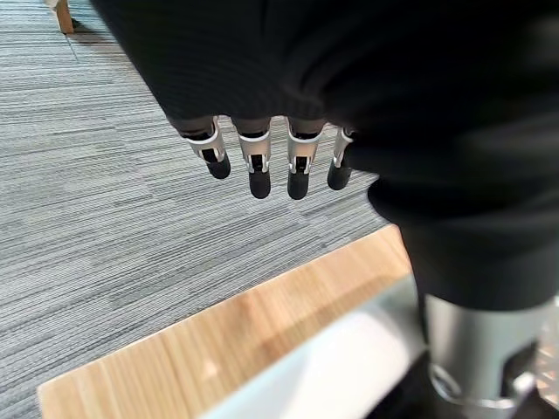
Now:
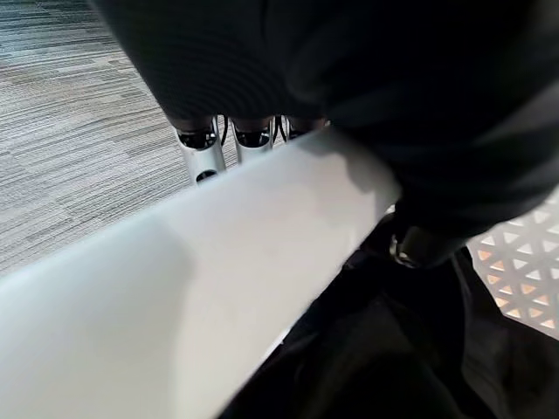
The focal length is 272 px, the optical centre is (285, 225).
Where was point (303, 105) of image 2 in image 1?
on the gripper
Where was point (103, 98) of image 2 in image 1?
hidden
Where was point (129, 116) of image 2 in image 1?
hidden
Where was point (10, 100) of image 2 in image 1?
[121, 80]
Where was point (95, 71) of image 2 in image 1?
hidden
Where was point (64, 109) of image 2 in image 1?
hidden
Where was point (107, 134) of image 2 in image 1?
hidden
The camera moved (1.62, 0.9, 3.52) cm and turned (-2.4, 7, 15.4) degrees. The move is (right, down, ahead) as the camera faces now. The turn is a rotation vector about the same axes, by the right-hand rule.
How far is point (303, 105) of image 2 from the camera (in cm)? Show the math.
Match in image 1: it moves with the camera, so can't triangulate
Depth by eye ≈ 8.0 cm
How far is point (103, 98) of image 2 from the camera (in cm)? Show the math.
Match in image 1: hidden, so can't triangulate
Depth by eye ≈ 67.3 cm
